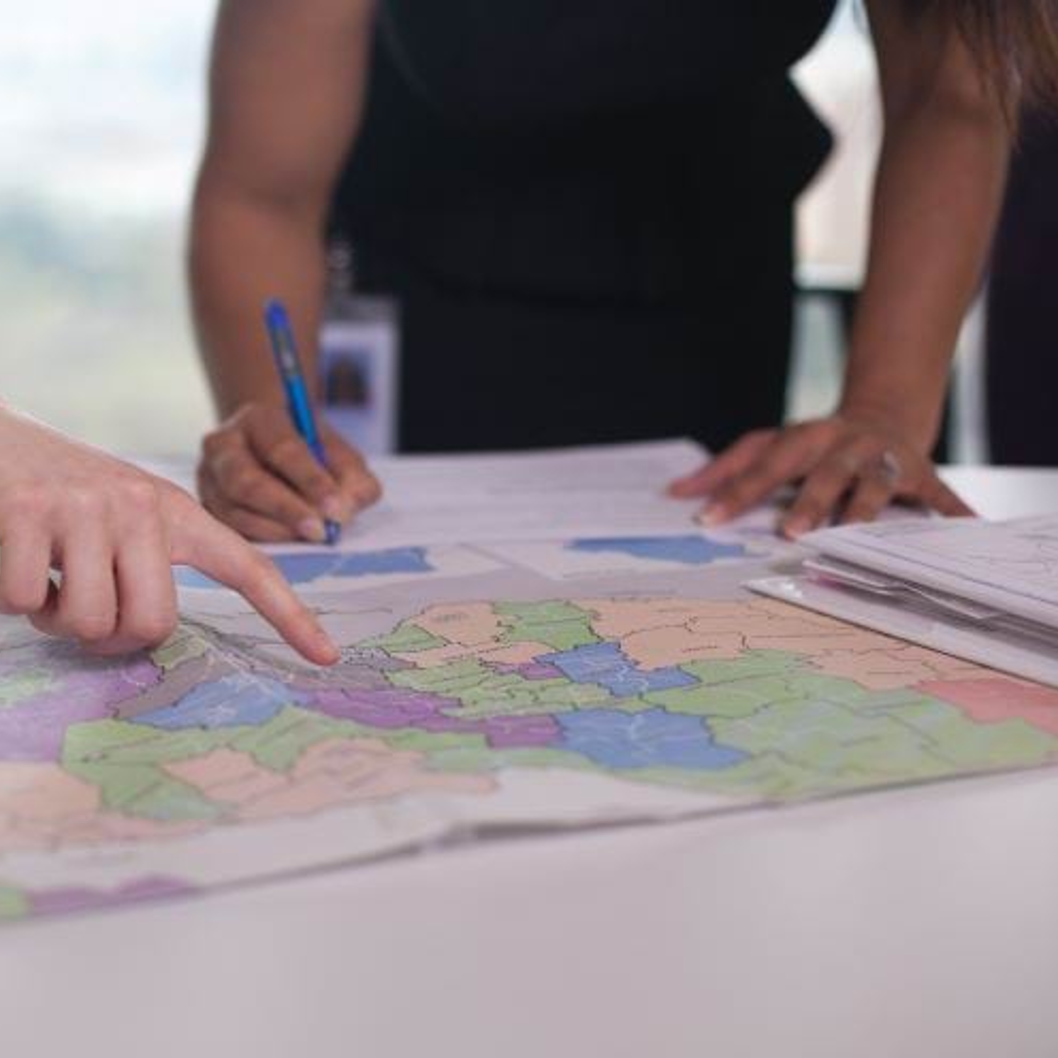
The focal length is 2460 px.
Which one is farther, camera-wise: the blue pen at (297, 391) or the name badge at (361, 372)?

I think the name badge.

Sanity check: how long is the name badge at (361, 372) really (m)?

0.11 meters.

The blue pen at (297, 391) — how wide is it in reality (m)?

Maybe 0.01 meters.

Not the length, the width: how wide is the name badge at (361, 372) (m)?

0.05 meters wide.

